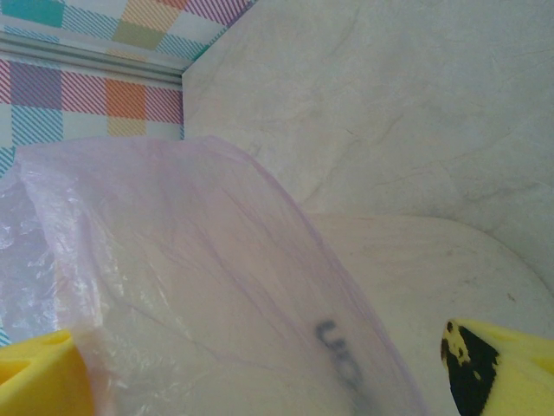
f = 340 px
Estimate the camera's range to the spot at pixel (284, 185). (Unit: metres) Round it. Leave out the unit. 0.51
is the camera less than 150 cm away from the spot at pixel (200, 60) yes
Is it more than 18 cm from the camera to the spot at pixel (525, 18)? yes
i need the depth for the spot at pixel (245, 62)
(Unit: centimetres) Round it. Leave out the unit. 59
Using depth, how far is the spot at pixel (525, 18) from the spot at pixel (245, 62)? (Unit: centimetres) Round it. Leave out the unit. 42
